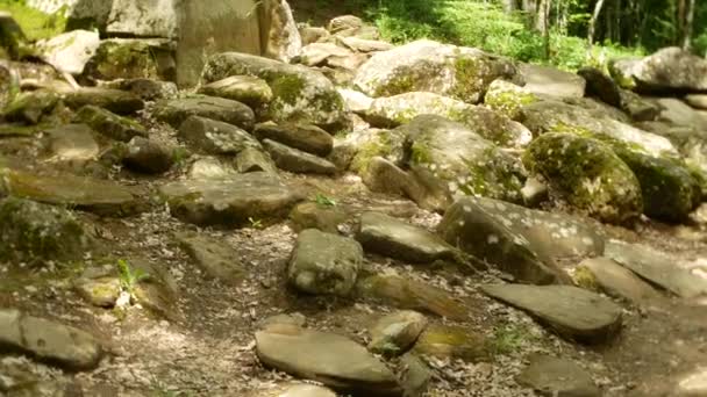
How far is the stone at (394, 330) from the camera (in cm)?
443.8
